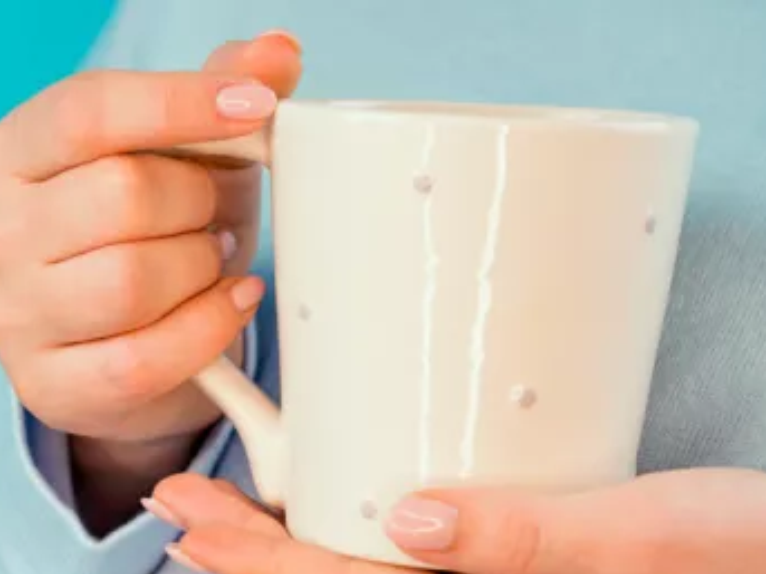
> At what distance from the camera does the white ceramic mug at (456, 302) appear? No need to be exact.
459 millimetres
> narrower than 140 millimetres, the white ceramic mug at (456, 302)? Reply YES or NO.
YES
